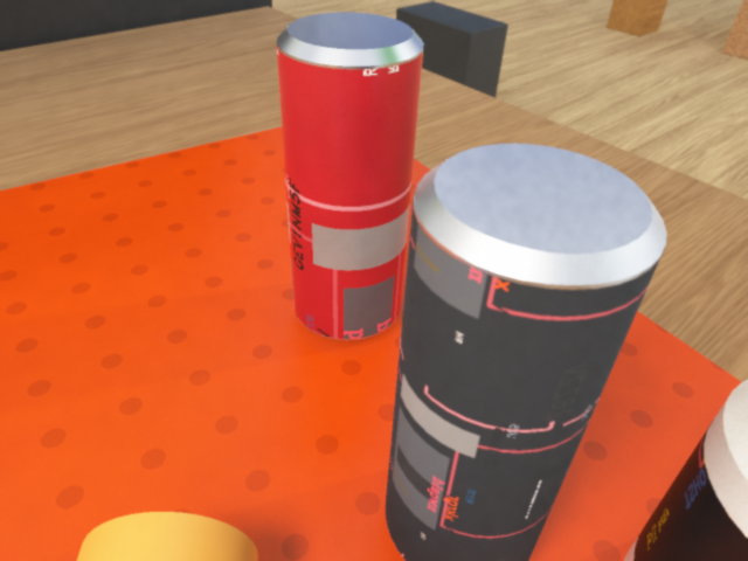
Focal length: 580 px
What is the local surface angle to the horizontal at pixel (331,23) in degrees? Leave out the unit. 0
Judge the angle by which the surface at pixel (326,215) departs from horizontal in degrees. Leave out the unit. 90
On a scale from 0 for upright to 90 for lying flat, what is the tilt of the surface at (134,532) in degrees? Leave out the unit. 80
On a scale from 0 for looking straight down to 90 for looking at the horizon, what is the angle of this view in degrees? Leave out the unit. 51
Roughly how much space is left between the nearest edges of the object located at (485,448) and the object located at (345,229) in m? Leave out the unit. 0.07
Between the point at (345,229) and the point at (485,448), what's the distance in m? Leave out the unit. 0.12
